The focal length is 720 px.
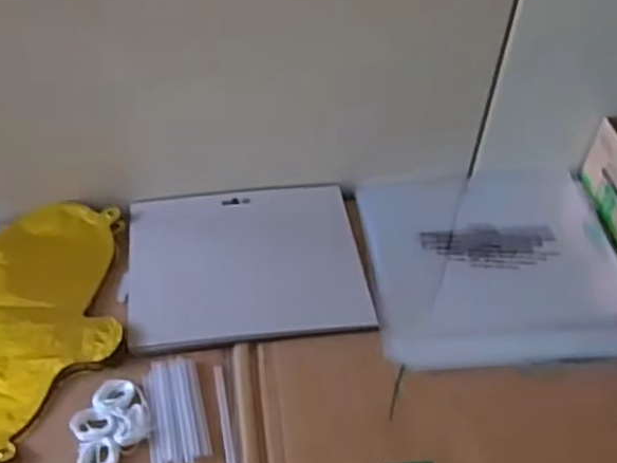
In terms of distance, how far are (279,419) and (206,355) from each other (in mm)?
77

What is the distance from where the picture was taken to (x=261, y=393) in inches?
20.54

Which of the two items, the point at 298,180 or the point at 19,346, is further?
the point at 298,180

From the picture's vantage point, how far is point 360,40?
0.687 m

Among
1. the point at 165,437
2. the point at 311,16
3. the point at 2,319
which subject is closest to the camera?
the point at 165,437

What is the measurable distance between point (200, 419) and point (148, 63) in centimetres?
36.4

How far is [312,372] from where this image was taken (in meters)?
0.538

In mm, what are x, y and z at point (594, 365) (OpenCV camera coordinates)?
(217, 103, 564)

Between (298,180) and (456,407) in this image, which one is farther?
(298,180)

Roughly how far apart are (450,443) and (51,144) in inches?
17.85

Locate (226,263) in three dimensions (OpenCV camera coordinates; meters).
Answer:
(-0.071, 0.027, 0.606)

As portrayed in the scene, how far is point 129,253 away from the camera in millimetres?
613

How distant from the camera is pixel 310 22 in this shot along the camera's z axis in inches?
27.16

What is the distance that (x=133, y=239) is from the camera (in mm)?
624

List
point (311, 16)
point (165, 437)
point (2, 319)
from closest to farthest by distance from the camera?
point (165, 437) → point (2, 319) → point (311, 16)

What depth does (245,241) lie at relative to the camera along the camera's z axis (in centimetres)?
62.3

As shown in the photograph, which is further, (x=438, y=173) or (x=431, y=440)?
(x=438, y=173)

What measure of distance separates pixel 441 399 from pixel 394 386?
0.034 metres

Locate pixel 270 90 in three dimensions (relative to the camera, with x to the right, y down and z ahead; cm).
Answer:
(-3.9, -14.0, 71.9)

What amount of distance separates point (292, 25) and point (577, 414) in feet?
1.389

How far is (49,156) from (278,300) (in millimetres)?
280

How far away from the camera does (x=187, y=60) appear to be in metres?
0.705

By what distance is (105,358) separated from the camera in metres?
0.524
